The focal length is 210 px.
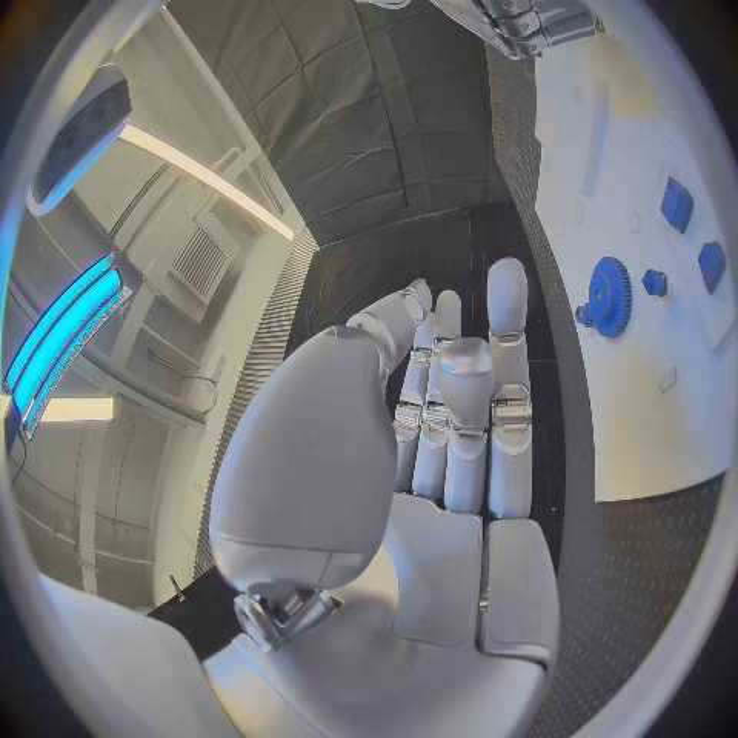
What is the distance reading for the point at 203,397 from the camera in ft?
4.614

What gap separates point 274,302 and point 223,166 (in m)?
1.681

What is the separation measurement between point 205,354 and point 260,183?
6.312 ft

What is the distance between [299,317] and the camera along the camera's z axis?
1144 millimetres

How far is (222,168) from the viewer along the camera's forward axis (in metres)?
1.516

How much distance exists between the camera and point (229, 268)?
1899 mm

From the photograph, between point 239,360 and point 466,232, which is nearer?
point 466,232

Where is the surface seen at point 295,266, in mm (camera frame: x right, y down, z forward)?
(-579, -635, 1450)

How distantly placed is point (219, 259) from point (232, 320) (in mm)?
560

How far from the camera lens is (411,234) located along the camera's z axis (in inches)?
42.09

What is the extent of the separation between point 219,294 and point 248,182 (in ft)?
4.168

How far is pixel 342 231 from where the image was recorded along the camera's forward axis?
50.00 inches

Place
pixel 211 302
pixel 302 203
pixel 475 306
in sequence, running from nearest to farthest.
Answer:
pixel 475 306 < pixel 302 203 < pixel 211 302

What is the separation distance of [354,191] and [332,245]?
1.068 ft

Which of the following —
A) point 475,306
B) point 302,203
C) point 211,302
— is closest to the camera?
point 475,306

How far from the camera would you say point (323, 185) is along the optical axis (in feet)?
3.470

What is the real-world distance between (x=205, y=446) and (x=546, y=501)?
6.444ft

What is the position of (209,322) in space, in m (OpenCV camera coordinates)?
(-1.629, -0.391, 1.699)

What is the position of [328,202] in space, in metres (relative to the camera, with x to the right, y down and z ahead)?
(-0.276, -0.853, 1.137)

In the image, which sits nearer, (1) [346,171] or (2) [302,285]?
(1) [346,171]

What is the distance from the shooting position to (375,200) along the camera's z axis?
110.0 cm

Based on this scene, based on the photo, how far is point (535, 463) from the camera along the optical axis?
1.780 ft

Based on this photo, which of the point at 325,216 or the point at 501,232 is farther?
the point at 325,216
